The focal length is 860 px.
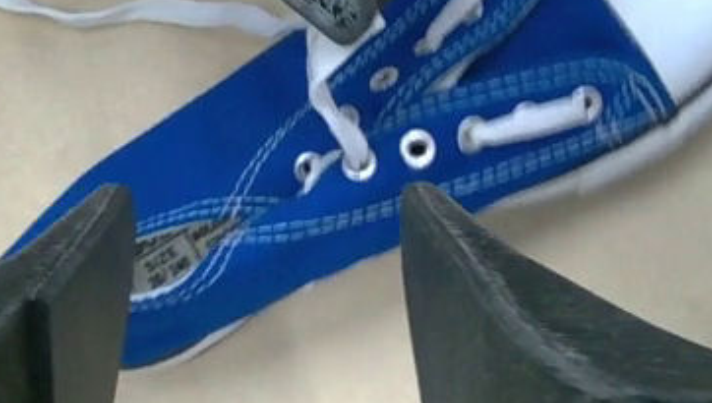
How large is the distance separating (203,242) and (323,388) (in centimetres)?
7.2

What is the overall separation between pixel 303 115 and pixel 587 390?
195mm

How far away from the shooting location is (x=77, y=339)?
0.336 ft

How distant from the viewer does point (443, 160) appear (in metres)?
0.233

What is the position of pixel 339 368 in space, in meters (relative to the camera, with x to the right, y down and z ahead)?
(-0.006, 0.053, 0.283)

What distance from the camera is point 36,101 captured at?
0.313 meters

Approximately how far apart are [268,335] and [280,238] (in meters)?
0.068

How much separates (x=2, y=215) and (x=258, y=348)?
0.109 metres

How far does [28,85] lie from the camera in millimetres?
315

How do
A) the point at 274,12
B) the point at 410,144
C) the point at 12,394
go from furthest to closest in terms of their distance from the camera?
the point at 274,12 > the point at 410,144 > the point at 12,394

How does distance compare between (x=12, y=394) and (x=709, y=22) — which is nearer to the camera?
(x=12, y=394)

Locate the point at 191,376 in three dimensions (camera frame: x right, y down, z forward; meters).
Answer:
(-0.056, 0.058, 0.289)

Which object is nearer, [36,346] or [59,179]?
[36,346]

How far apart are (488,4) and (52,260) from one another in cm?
17.9

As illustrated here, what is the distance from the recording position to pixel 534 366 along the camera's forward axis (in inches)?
3.03

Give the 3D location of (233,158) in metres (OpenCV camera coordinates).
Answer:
(-0.038, -0.013, 0.256)

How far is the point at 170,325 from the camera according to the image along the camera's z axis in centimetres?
24.0

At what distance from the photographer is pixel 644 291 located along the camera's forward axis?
10.79 inches

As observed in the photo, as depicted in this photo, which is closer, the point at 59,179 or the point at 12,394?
the point at 12,394

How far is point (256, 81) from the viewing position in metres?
0.267

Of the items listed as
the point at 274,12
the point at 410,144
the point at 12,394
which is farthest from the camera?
the point at 274,12

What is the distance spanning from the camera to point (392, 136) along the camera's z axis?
232 millimetres
